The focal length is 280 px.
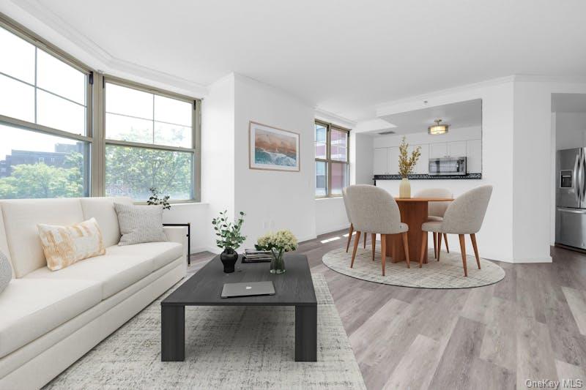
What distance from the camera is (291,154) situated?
4.55 m

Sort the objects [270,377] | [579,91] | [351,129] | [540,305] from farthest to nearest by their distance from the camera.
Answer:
[351,129] > [579,91] > [540,305] > [270,377]

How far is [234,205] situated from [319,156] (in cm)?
277

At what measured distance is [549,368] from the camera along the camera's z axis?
147cm

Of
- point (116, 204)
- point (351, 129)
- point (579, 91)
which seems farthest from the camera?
point (351, 129)

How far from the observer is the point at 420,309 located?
2178 millimetres

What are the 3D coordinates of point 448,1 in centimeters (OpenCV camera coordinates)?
(126, -156, 224)

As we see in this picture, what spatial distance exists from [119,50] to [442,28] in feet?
11.1

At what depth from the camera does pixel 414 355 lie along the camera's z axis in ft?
5.17

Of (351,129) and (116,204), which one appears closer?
(116,204)

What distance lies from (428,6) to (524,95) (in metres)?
2.37

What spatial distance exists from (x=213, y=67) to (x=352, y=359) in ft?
11.5

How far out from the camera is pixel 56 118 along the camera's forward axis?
2.80 metres

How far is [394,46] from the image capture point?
295 cm

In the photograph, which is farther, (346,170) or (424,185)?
(346,170)

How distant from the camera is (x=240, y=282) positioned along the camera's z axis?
1.79 metres

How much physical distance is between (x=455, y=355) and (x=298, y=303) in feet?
3.17

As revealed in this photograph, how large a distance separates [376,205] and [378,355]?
5.51ft

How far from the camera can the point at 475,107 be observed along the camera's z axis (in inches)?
177

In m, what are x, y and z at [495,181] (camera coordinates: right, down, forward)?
(2.81, -0.18, 3.84)

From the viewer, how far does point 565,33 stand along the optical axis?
105 inches

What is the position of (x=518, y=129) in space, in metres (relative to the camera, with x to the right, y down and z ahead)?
(2.99, -0.87, 3.66)
